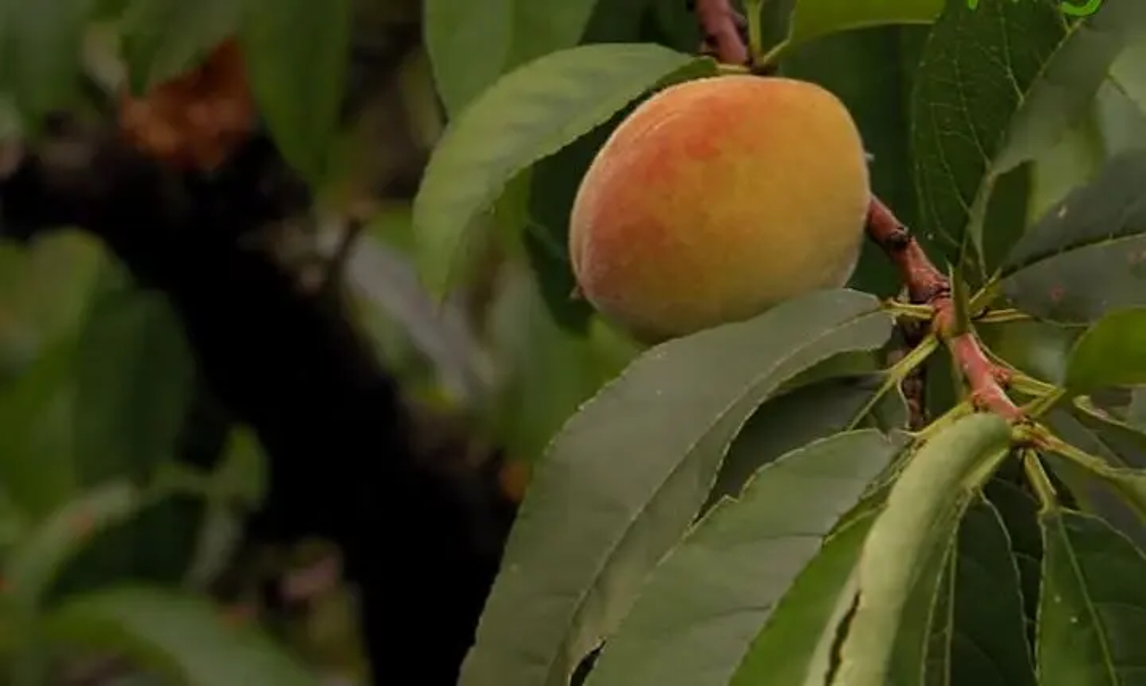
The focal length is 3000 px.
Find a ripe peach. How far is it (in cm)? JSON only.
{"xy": [720, 206], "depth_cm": 56.6}
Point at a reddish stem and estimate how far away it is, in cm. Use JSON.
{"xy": [893, 245], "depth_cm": 58.6}
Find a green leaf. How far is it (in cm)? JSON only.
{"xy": [526, 134], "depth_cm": 59.0}
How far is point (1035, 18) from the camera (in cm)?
55.7
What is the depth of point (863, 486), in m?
0.504
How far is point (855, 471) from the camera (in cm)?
50.6
